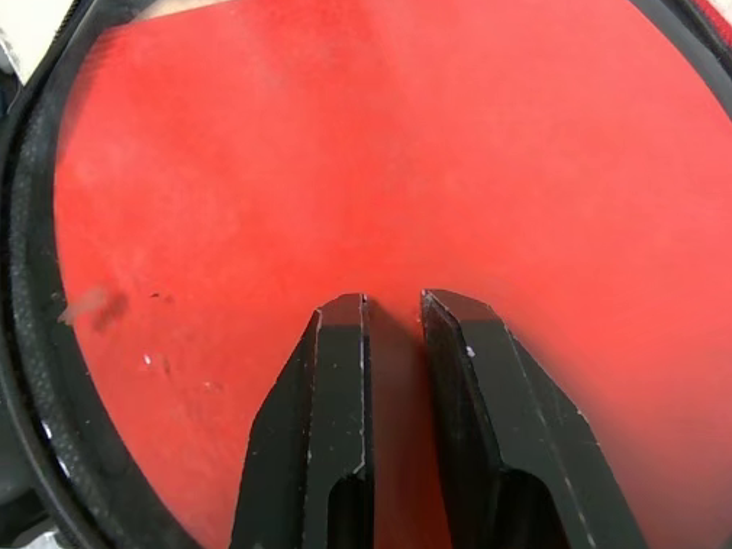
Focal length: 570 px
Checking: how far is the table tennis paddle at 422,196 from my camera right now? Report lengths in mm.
116 millimeters.
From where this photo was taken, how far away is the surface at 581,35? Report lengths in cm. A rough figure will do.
14 centimeters.
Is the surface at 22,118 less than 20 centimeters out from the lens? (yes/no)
Yes.
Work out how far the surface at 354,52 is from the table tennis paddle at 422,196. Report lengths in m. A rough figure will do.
0.04 meters.
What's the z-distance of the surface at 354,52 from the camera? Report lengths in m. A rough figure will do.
0.12 meters.
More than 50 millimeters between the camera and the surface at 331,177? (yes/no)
Yes.
